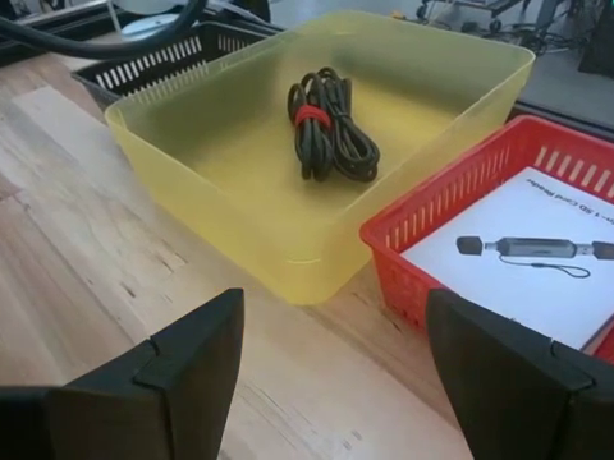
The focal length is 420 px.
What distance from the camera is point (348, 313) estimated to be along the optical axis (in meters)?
0.228

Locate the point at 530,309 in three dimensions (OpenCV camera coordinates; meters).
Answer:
(0.097, 0.035, 0.182)

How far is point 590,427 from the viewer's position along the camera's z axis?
5.6cm

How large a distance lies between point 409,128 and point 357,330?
0.206 metres

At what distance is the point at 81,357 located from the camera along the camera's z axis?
214mm

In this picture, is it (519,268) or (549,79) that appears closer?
(519,268)

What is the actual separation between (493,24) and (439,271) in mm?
3190

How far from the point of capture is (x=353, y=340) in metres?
0.216

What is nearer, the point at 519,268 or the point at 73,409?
the point at 73,409

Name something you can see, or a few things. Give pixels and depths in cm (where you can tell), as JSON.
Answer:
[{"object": "yellow bin", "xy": [269, 192], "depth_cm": 30.4}, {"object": "black coiled cable", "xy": [331, 124]}]

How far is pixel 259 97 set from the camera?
1.190ft

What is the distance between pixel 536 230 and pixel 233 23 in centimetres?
46.3

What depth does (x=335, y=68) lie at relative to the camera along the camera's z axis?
0.410 meters

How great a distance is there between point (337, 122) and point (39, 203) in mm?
237

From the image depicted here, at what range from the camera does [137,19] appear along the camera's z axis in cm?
54.9

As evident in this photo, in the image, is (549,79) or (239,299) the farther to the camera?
(549,79)

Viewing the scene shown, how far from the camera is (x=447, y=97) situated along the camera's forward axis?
35.7 cm

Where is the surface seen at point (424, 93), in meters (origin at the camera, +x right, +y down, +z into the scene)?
(0.103, -0.121, 0.371)
